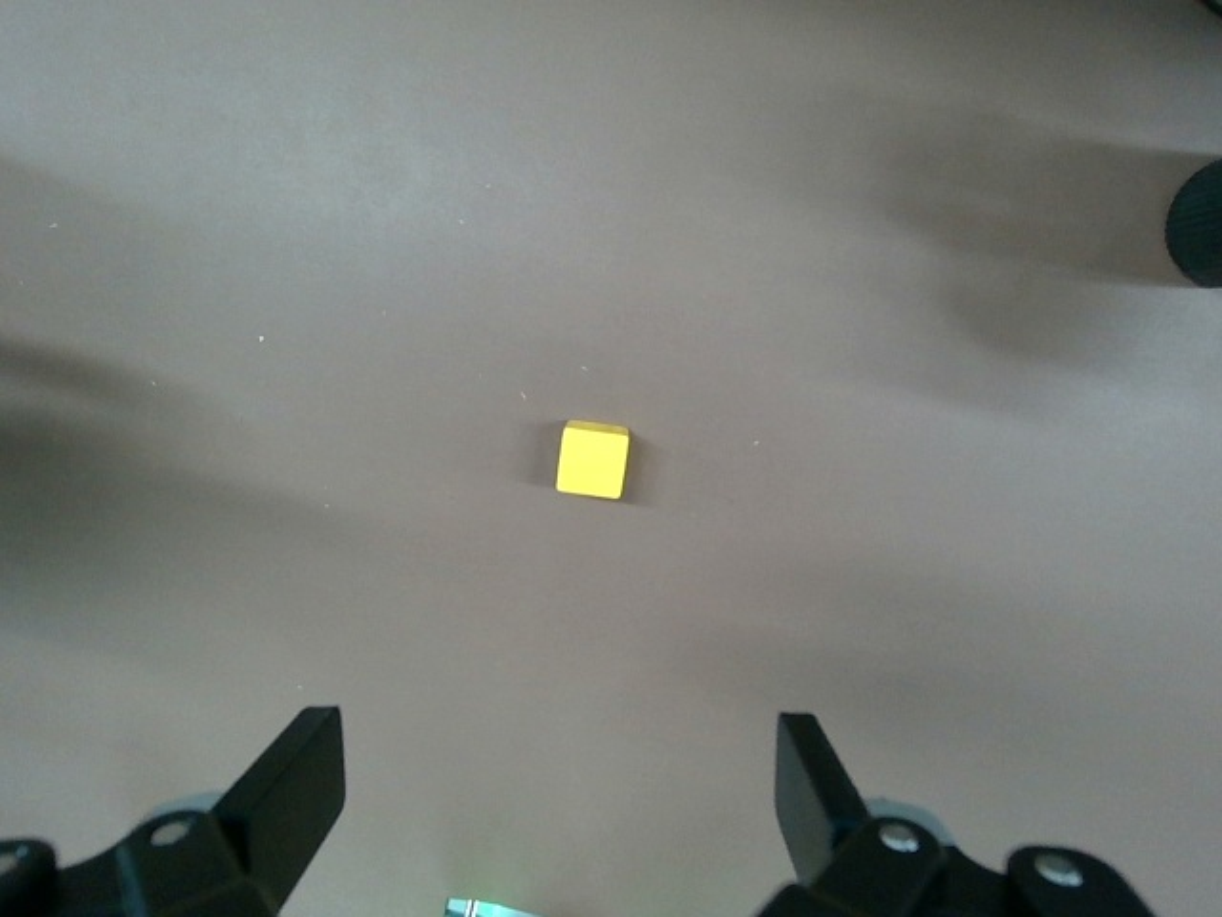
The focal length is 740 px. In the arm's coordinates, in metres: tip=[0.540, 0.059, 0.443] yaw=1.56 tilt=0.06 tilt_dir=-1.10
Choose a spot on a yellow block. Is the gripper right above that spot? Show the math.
Yellow block: at (592, 469)
Going straight down, the gripper lands at: (626, 463)
Error right in the image ≈ -0.025 m
Error up in the image ≈ -0.003 m
Image right, in the arm's axes = (cos(yaw), sin(yaw)) = (cos(1.56), sin(1.56)) = (0.011, 1.000)
Image up, in the arm's axes = (-sin(yaw), cos(yaw)) = (-1.000, 0.011)
Move = error right · image right + error up · image up = -0.025 · (0.011, 1.000) + (-0.003) · (-1.000, 0.011) = (0.003, -0.025) m
Target = tip + move = (0.540, 0.059) + (0.003, -0.025) = (0.543, 0.034) m
Length of the move = √(0.003² + (-0.025)²) = 0.025 m
Lined up (within 0.02 m)? 0.025 ≥ 0.02, so no
